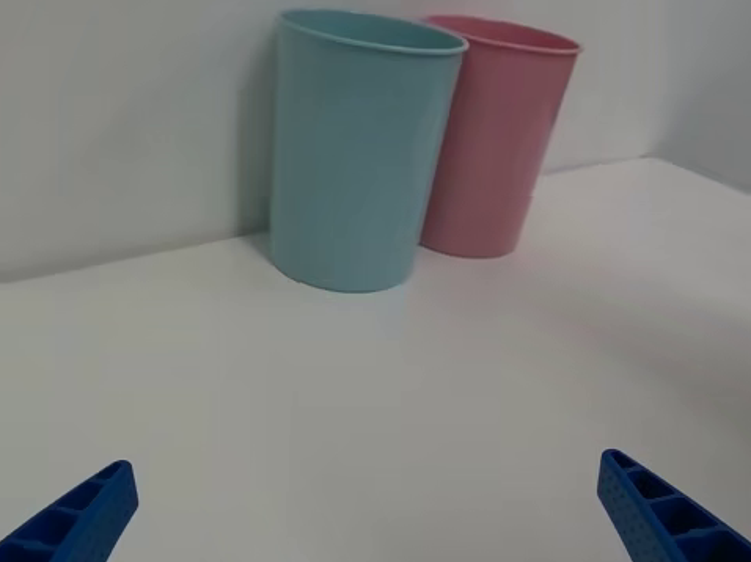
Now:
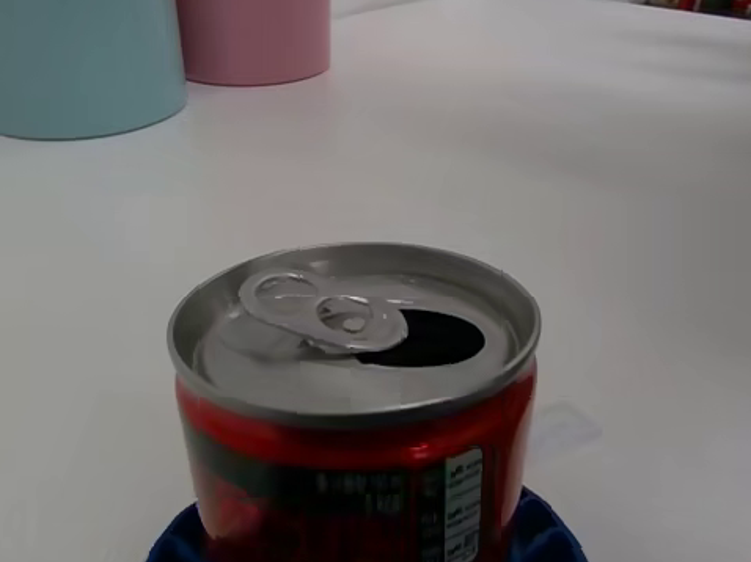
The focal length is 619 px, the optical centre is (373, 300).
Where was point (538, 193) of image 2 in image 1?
[691, 425]
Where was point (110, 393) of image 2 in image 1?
[417, 541]
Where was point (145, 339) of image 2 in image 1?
[430, 502]
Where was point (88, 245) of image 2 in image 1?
[375, 406]
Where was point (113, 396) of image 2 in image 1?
[420, 544]
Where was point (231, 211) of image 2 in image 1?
[467, 394]
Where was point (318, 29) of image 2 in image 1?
[522, 220]
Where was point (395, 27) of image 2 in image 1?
[570, 201]
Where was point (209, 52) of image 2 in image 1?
[437, 227]
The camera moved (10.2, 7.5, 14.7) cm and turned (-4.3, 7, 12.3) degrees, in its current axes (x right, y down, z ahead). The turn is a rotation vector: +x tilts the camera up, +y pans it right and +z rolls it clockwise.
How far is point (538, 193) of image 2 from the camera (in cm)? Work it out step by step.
Match in image 1: (691, 425)
Lens distortion: small
With the camera's turn undone = (691, 425) rotated by (4.3, -7, -12.3) degrees = (612, 314)
Disparity in y = 314 − 193 = 121 px
Pixels from centre = 314 − 300 = 14 px
Depth = (focal length × move down − pixels from centre × move ahead) ÷ disparity = (619 × 7.5 − 14 × 14.7) ÷ 121 = (4642.5 − 205.8) ÷ 121 = 4436.7 ÷ 121 = 36.7 cm
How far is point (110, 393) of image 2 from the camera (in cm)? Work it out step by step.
Match in image 1: (417, 541)
Lens distortion: small
With the camera's turn undone = (417, 541) rotated by (4.3, -7, -12.3) degrees = (386, 482)
Disparity in x = 386 − 110 = 276 px
Pixels from centre = 386 − 373 = 13 px
Depth = (focal length × move right − pixels from centre × move ahead) ÷ disparity = (619 × 10.2 − 13 × 14.7) ÷ 276 = (6313.8 − 191.1) ÷ 276 = 6122.7 ÷ 276 = 22.2 cm
